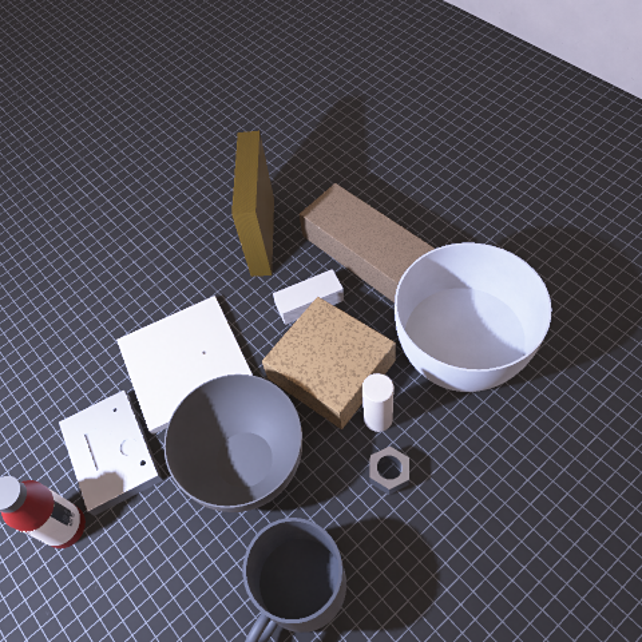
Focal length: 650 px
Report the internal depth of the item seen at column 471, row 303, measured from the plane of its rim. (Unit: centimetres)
7.1
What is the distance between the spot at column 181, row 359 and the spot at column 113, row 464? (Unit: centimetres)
14.1
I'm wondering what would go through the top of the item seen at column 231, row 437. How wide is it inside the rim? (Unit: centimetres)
13.4
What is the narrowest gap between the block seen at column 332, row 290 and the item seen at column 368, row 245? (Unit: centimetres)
2.4
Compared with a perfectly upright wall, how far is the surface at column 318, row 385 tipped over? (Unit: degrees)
90
